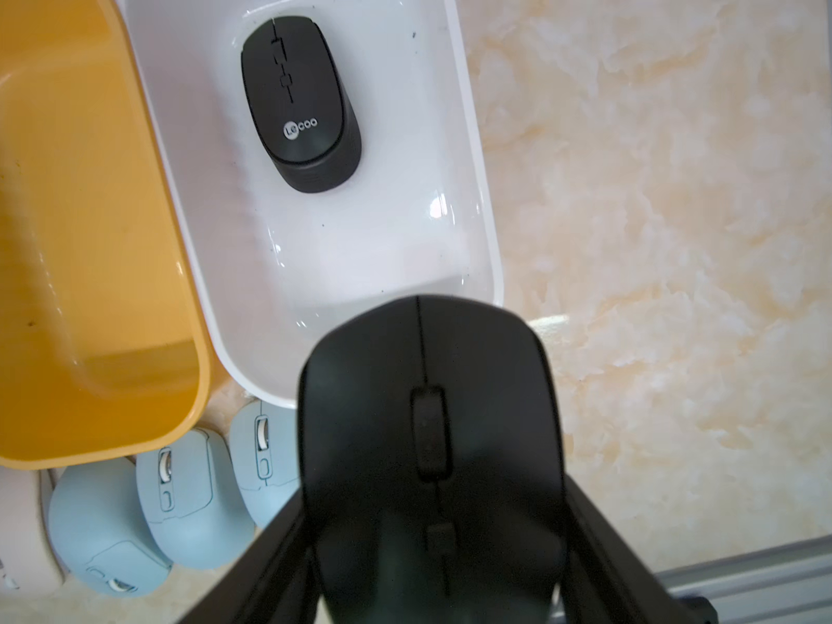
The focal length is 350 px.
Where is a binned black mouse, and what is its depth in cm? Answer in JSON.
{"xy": [299, 103], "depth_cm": 20.4}
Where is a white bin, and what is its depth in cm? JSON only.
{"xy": [360, 259], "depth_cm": 24.6}
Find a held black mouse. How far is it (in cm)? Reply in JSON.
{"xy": [430, 422], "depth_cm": 7.1}
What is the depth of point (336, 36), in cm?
22.5
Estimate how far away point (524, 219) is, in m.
0.25
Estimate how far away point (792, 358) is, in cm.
26.7
